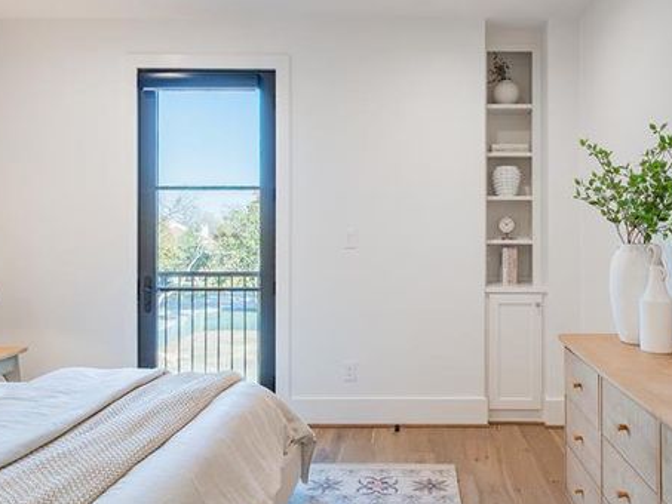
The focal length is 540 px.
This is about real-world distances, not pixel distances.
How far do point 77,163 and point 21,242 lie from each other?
0.65 meters

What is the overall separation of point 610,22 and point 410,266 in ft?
6.11

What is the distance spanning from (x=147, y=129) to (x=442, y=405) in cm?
269

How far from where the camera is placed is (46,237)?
388 centimetres

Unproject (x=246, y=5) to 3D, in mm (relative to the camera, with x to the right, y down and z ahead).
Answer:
(-513, -1525, 3412)

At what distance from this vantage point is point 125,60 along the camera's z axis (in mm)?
3768

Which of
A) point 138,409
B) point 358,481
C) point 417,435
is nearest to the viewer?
point 138,409

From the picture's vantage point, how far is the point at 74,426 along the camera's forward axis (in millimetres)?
1879

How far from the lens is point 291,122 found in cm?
360

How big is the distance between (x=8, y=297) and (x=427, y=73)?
3.16 meters

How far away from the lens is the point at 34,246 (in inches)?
153

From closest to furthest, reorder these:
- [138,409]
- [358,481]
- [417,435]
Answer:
[138,409] → [358,481] → [417,435]

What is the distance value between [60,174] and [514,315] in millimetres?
3165

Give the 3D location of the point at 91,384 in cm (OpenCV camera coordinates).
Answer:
(-95, 53, 230)

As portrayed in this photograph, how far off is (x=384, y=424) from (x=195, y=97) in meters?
2.53

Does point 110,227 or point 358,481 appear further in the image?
point 110,227

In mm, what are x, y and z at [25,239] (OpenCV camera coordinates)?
(-2009, -85, 3899)

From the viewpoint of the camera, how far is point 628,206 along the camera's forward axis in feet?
6.19

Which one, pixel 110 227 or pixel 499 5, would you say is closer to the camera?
pixel 499 5

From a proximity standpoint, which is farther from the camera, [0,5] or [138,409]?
[0,5]

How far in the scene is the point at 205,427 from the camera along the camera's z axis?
188cm

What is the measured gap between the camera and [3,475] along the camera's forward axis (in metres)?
1.51

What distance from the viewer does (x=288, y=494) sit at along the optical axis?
2341 mm
